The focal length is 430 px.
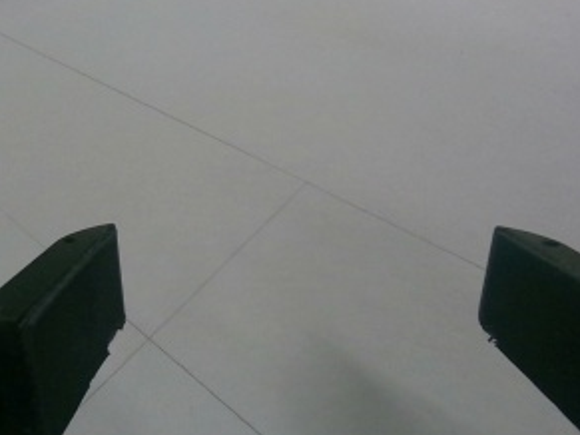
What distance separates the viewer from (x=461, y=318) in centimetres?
14.9

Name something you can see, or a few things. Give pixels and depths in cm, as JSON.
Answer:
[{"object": "white table", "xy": [395, 114], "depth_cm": 22.2}]

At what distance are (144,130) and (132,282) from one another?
0.09m

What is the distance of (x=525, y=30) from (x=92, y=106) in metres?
0.26

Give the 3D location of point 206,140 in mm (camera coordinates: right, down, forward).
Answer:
(-42, -38, 213)

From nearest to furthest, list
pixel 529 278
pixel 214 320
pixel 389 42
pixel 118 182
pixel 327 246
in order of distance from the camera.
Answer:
pixel 529 278, pixel 214 320, pixel 327 246, pixel 118 182, pixel 389 42

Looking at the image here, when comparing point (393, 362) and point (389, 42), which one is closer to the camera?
point (393, 362)

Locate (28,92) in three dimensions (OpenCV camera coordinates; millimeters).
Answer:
(-155, -74, 247)

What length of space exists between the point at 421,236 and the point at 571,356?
99mm

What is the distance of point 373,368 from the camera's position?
138 millimetres

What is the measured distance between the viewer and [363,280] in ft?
0.52

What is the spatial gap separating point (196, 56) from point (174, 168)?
101 millimetres

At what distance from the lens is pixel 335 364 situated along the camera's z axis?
13.9 centimetres

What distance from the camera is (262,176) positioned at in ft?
0.64

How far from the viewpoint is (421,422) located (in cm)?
12.8

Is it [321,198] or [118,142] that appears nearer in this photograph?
[321,198]

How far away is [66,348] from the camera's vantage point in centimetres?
6.8

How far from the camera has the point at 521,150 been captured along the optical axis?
0.20m
